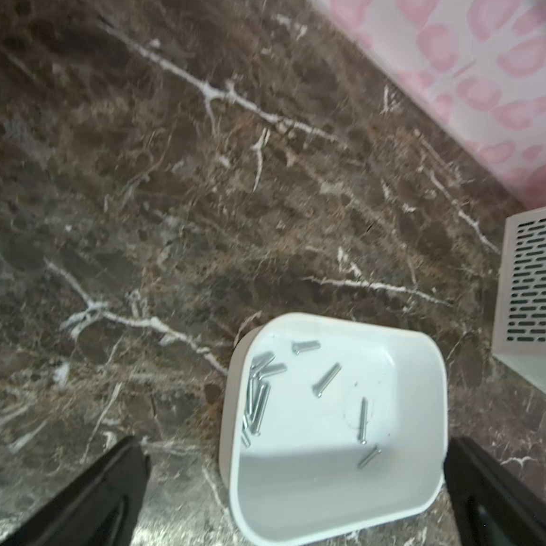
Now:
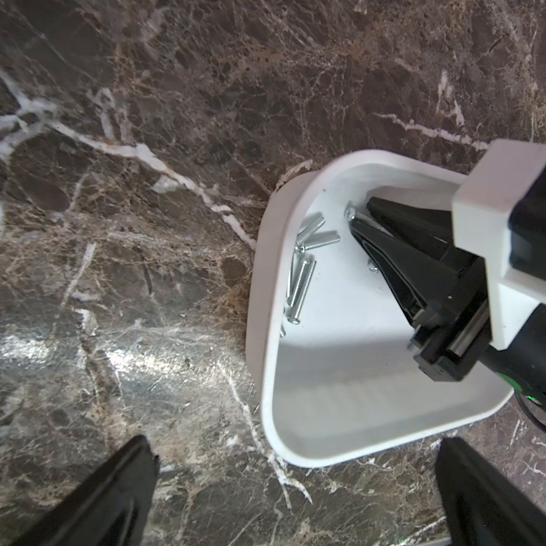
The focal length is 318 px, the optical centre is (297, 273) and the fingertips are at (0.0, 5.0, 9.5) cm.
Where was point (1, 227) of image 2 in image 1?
[65, 379]
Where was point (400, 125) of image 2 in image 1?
[317, 282]
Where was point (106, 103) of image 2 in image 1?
[135, 298]
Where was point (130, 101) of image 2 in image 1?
[149, 294]
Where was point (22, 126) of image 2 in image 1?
[87, 317]
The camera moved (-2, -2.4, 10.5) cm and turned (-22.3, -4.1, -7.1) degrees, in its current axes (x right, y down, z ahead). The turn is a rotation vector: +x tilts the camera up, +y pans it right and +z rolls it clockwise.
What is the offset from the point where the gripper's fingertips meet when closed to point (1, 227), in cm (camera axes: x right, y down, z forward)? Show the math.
Match in image 1: (65, 379)
Lens distortion: small
Without the rotation = (65, 379) rotated by (22.3, 4.1, 7.1) degrees = (102, 224)
Shift in x = 102 - 1 = 101 px
Pixels from centre = 102 - 297 = -195 px
Depth = (focal length × move right - pixels from centre × move ahead) / shift = (318 × (-2) - (-195) × 10.5) / 101 = (-636 - (-2047.5)) / 101 = 1411.5 / 101 = 14.0 cm
Right of the camera = (x - centre x) × depth / focal length = (1 - 297) × 14.0 / 318 = -13.0 cm
Down from the camera = (y - centre y) × depth / focal length = (227 - 273) × 14.0 / 318 = -2.0 cm
Offset = (right, down, depth) - fingertips = (-13.0, -2.0, 14.0) - (0.0, 5.0, 9.5) = (-13.0, -7.0, 4.5) cm
If I closed now, would that point be between the fingertips? no
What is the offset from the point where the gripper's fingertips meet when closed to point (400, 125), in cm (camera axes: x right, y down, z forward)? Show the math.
Match in image 1: (317, 282)
Lens distortion: small
Without the rotation = (317, 282) rotated by (22.3, 4.1, 7.1) degrees = (349, 157)
Shift in x = 349 - 400 = -51 px
Pixels from centre = 349 - 297 = 52 px
Depth = (focal length × move right - pixels from centre × move ahead) / shift = (318 × (-2) - 52 × 10.5) / (-51) = (-636 - 546) / (-51) = -1182 / (-51) = 23.2 cm
Right of the camera ≈ 7.6 cm
Down from the camera ≈ -10.1 cm
Offset = (right, down, depth) - fingertips = (7.6, -10.1, 23.2) - (0.0, 5.0, 9.5) = (7.6, -15.1, 13.7) cm
If I closed now, would that point be between the fingertips? no
